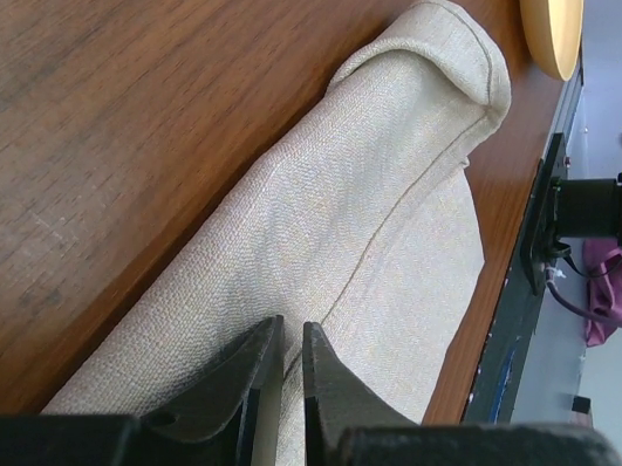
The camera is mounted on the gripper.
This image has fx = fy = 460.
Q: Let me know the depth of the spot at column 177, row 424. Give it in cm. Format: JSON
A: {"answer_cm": 6.8}
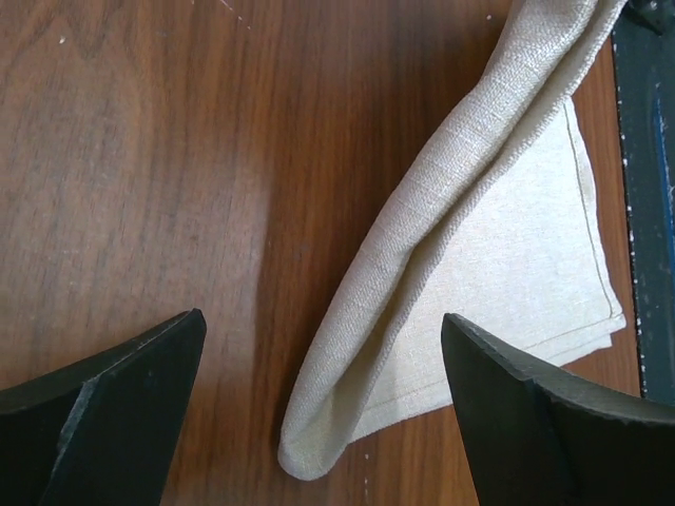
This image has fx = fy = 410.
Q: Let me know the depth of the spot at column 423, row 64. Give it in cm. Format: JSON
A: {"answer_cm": 23.8}
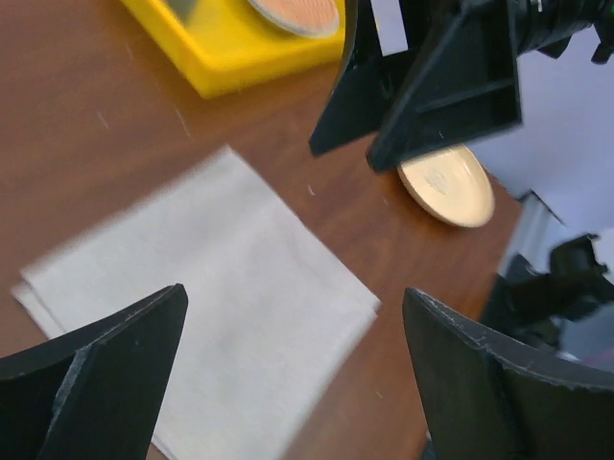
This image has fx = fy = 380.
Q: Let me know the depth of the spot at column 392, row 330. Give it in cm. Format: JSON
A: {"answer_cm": 43.9}
